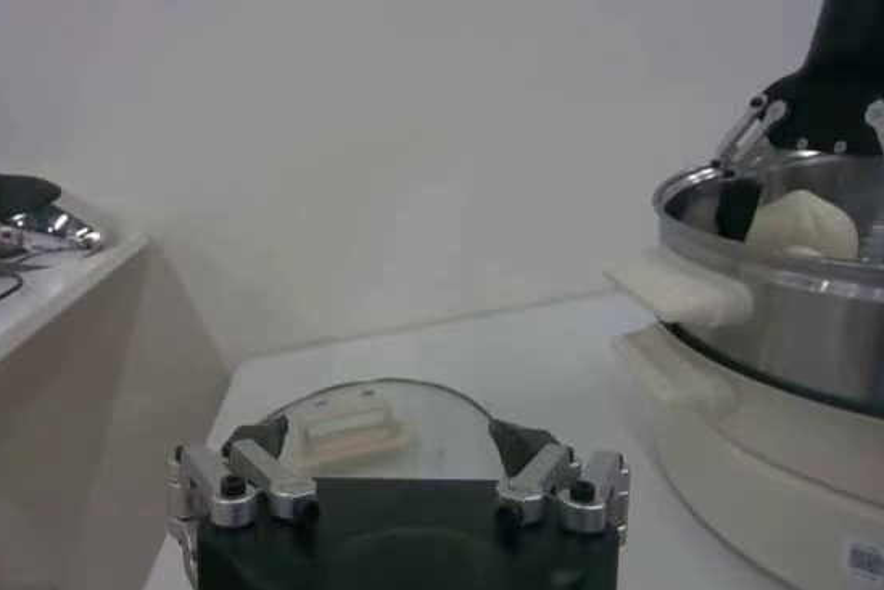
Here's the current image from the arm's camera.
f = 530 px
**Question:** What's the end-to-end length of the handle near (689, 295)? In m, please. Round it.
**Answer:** 0.08 metres

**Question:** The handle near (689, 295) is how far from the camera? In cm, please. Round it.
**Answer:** 28 centimetres

